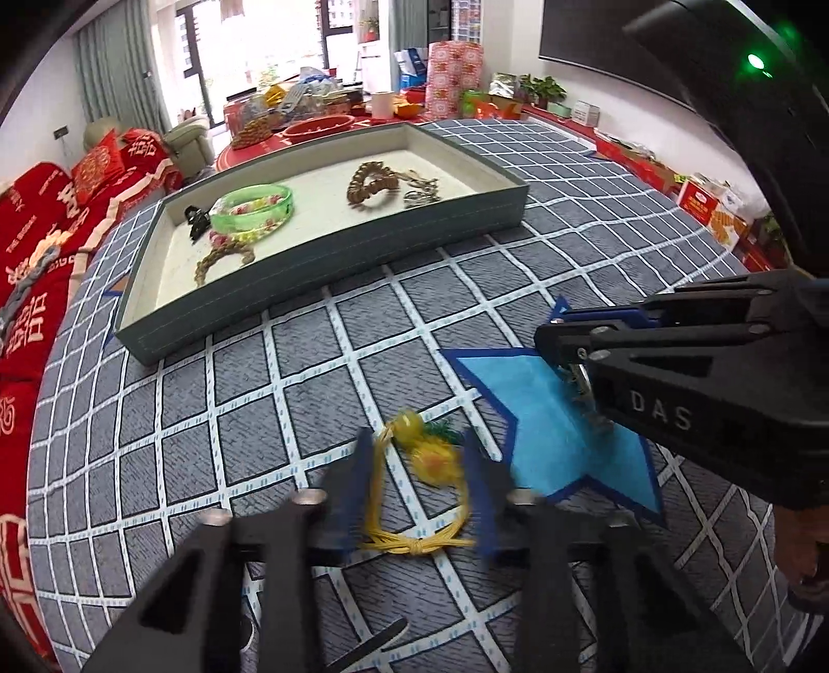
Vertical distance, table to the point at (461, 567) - 0.0 cm
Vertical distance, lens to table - 12.6 cm
